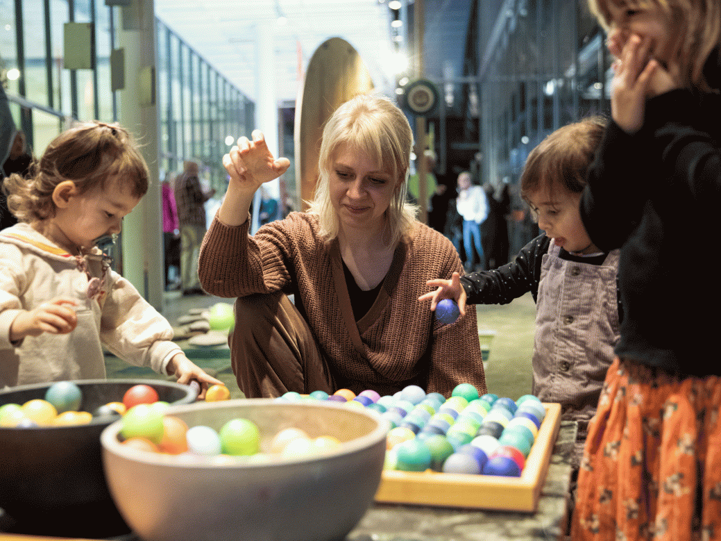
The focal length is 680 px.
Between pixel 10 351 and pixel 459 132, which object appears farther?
pixel 459 132

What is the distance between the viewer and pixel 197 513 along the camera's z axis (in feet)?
1.95

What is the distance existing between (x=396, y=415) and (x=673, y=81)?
2.26ft

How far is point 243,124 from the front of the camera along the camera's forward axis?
17062 mm

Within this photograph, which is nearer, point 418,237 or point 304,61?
point 418,237

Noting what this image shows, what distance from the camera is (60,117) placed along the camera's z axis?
671 cm

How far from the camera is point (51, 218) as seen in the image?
150 cm

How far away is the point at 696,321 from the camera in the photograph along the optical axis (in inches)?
39.0

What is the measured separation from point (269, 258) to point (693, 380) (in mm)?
1190

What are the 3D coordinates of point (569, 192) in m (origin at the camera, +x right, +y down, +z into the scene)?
(0.45, -0.17, 1.48)

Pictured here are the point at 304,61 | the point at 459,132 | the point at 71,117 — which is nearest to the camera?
the point at 71,117

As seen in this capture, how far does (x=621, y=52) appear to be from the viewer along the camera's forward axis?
1046mm

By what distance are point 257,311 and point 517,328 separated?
3.66 metres

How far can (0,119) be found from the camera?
3.11m

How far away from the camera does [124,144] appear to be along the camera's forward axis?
1.53m

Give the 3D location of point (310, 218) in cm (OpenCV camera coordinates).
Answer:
(-15, -16, 204)

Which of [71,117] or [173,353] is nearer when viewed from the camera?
[173,353]

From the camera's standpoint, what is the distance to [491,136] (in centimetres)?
1502

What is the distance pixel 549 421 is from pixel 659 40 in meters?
0.61

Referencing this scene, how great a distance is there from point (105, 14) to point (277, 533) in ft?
27.0

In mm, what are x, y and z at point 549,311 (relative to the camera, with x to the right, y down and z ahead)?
(472, 102, 1705)

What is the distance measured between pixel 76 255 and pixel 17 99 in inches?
195

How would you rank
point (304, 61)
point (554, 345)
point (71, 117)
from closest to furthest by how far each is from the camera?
1. point (554, 345)
2. point (71, 117)
3. point (304, 61)
